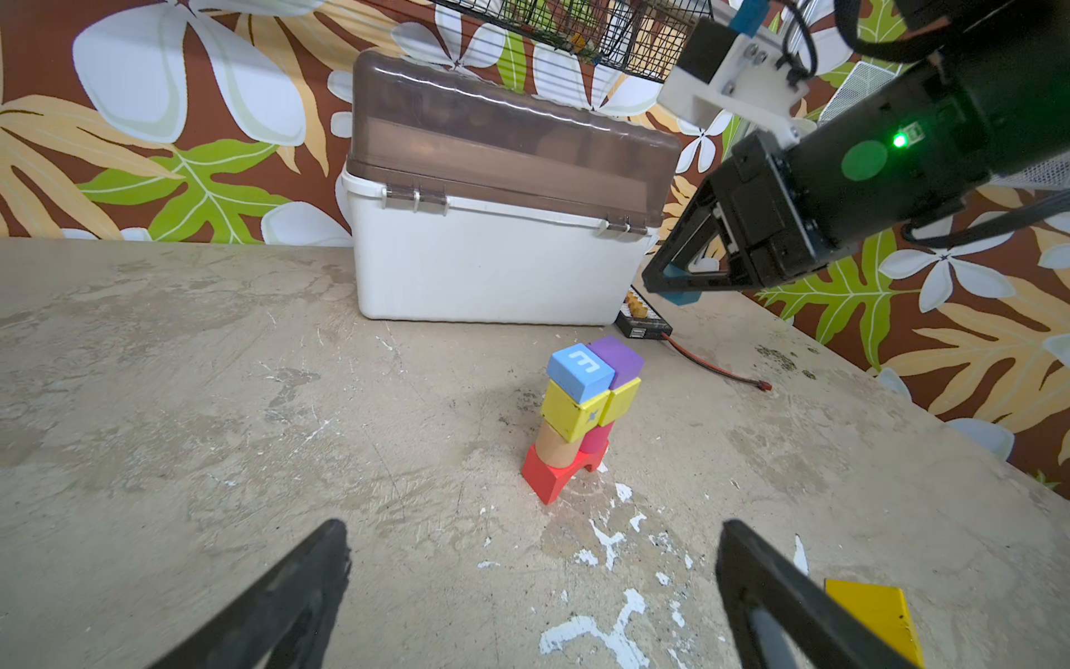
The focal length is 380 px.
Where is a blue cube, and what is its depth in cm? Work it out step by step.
Position in the image: (577, 370)
Opposite edges: (558, 351), (601, 392)
Apparent size = √((601 − 558)² + (392 − 351)²) = 59 px
Real size ≈ 3.5 cm
Depth = focal length × real size ÷ apparent size = 380 × 3.5 ÷ 59 = 22.5 cm
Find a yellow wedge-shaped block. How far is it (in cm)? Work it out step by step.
Position in the image: (570, 416)
Opposite edges: (541, 408), (598, 418)
Apparent size = √((598 − 541)² + (418 − 408)²) = 58 px
Real size ≈ 3.7 cm
Depth = focal length × real size ÷ apparent size = 380 × 3.7 ÷ 58 = 24.2 cm
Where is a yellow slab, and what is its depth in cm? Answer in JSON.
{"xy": [875, 605], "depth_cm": 24.4}
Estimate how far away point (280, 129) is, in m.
0.45
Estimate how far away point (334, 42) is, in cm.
42.6
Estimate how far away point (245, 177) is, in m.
0.45
